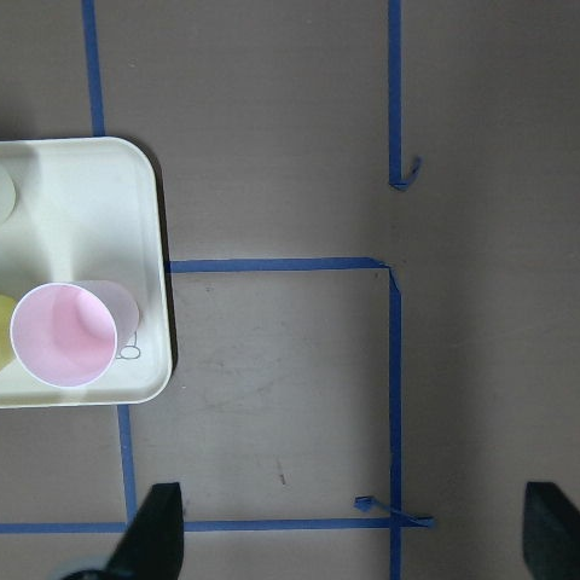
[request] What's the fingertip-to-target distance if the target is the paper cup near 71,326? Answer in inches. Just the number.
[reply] 14.8
